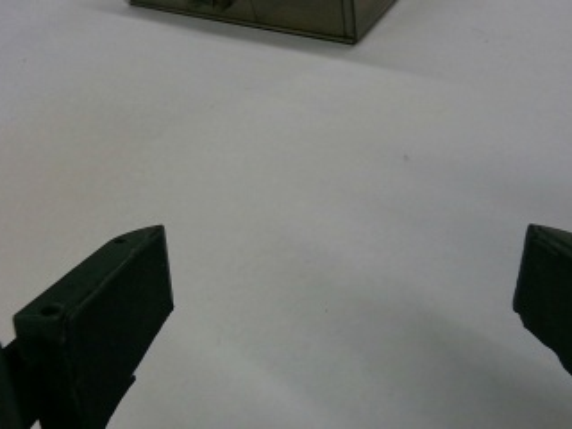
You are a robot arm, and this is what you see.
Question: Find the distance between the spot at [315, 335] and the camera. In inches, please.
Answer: The camera is 5.4 in from the spot at [315, 335].

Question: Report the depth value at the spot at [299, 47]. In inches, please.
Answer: The camera is 9.9 in from the spot at [299, 47].

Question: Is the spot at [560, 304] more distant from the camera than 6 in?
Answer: no

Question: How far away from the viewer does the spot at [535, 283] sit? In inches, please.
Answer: Close to 3.3 in.

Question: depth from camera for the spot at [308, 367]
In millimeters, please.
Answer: 132 mm or so.

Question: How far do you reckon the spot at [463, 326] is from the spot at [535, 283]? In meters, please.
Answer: Somewhere around 0.050 m.

